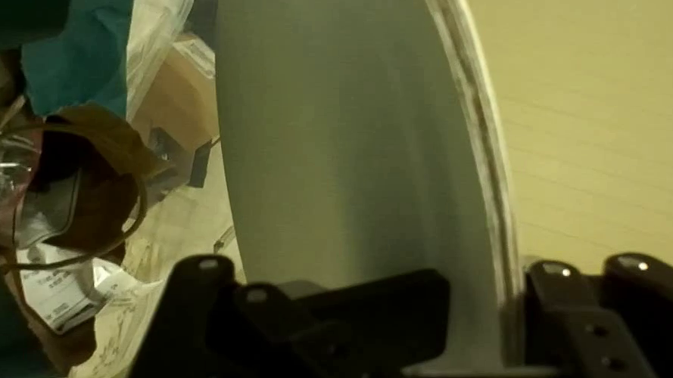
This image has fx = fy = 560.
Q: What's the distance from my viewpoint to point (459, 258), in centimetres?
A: 12.9 cm.
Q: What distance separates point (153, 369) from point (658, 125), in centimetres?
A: 175.7 cm.
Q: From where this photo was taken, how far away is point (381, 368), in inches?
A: 3.4 in.
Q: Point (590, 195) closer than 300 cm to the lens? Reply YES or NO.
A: YES.
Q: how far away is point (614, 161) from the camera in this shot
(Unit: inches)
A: 60.5 in.
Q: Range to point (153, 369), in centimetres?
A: 9.3 cm.
